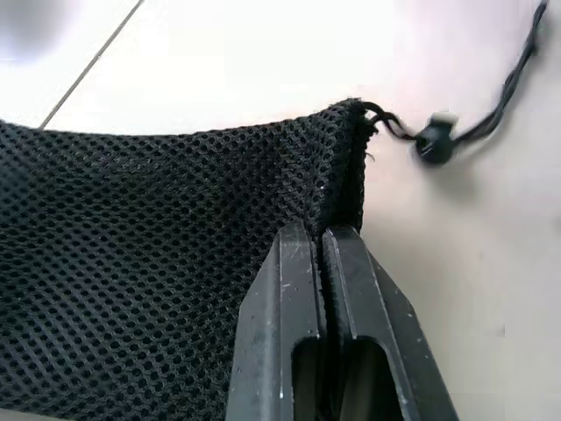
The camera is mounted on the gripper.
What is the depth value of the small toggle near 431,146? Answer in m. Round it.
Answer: 0.14
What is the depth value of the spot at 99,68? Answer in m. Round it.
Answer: 0.17
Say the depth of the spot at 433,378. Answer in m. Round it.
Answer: 0.05
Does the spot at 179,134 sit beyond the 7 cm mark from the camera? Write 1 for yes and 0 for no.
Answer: 1
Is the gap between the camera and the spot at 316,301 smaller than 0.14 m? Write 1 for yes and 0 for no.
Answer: 1
